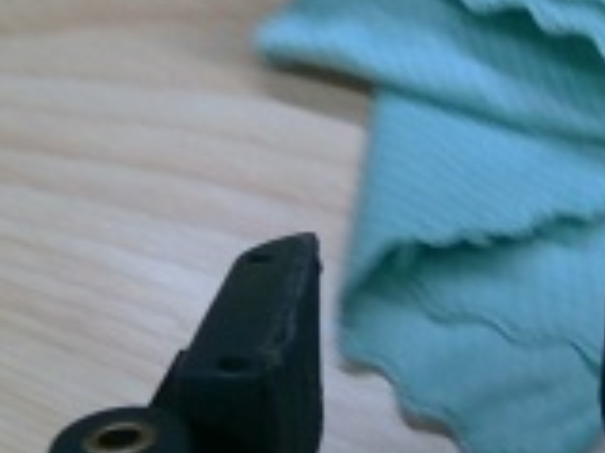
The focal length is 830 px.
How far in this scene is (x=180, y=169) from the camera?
0.539ft

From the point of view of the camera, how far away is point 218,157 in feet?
0.541

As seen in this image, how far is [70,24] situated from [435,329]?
0.112m

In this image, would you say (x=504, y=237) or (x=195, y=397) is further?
(x=504, y=237)

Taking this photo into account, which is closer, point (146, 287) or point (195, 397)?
point (195, 397)

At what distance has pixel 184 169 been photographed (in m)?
0.164

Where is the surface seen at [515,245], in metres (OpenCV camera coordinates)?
(0.037, 0.003, 0.140)

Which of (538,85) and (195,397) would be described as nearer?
(195,397)

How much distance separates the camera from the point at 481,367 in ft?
0.423

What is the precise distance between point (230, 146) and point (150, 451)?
0.104 m

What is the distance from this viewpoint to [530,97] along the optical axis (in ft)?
0.490

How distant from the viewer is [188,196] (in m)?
0.160

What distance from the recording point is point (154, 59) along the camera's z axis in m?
0.183

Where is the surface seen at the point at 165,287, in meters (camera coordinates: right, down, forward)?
(-0.023, 0.011, 0.148)

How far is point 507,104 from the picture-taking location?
15.0 centimetres

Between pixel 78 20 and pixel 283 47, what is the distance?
0.054 m

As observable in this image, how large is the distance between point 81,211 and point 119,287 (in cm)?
2.0

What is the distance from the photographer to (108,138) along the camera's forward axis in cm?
17.1

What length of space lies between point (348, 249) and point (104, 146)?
0.199ft

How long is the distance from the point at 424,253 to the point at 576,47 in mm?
48

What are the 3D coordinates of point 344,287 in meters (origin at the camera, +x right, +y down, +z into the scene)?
(0.007, 0.010, 0.133)
